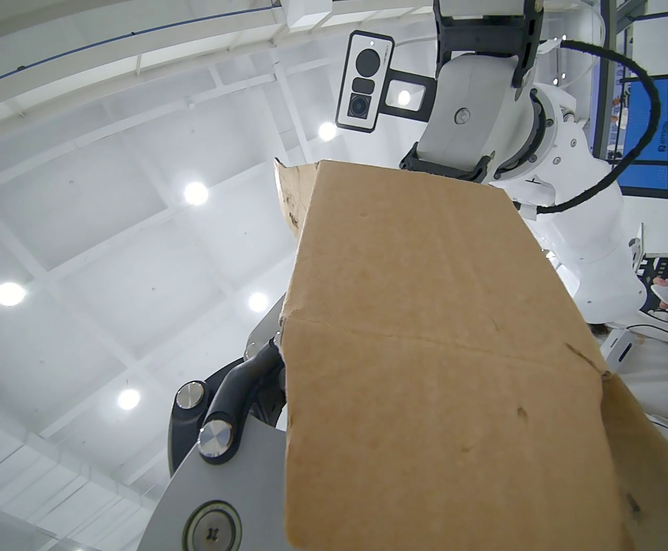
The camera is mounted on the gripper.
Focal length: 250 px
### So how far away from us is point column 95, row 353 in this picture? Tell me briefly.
Roughly 381cm.

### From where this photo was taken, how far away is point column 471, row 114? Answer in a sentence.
The camera is 12cm from point column 471, row 114.

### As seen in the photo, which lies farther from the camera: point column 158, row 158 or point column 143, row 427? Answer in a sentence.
Point column 143, row 427 is further.

